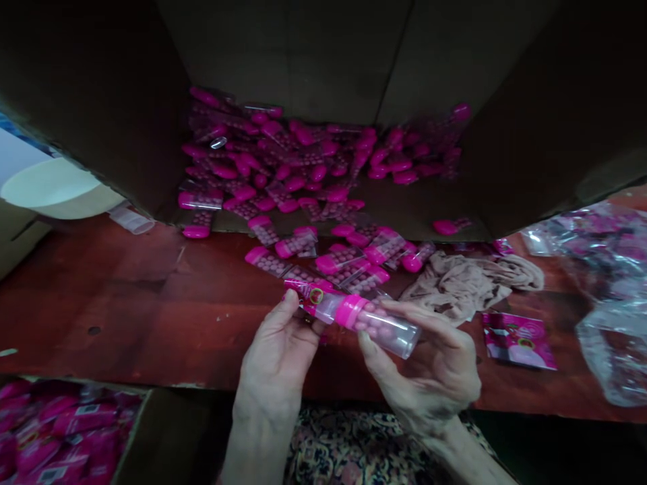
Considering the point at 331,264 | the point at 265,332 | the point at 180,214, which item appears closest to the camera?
the point at 265,332

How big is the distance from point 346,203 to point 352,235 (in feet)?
0.279

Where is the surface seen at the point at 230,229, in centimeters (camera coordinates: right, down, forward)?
(-16.1, -3.0, 35.3)

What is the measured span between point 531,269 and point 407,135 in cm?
37.4

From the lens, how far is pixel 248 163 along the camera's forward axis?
34.3 cm

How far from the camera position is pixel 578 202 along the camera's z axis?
10.37 inches

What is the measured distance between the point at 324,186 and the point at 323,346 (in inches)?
13.52

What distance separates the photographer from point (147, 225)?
34.2 centimetres

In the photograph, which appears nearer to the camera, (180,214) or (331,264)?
(331,264)

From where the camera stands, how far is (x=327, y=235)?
0.360 m

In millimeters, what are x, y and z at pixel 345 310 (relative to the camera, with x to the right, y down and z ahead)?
(20, 83, 198)

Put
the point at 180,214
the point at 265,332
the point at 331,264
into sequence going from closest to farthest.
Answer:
the point at 265,332, the point at 331,264, the point at 180,214

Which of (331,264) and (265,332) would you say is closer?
(265,332)

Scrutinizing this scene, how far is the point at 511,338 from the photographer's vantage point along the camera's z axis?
0.280 m

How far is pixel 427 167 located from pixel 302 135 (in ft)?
0.849

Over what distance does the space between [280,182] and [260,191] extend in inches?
1.71

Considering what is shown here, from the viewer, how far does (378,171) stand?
427 mm

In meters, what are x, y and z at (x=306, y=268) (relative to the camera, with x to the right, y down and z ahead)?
(-0.026, 0.052, 0.321)

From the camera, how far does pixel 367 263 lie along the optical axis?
12.21 inches

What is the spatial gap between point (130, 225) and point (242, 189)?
0.202 metres

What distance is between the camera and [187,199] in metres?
0.337

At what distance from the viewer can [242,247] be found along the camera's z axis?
343mm

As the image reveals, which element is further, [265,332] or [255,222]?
[255,222]
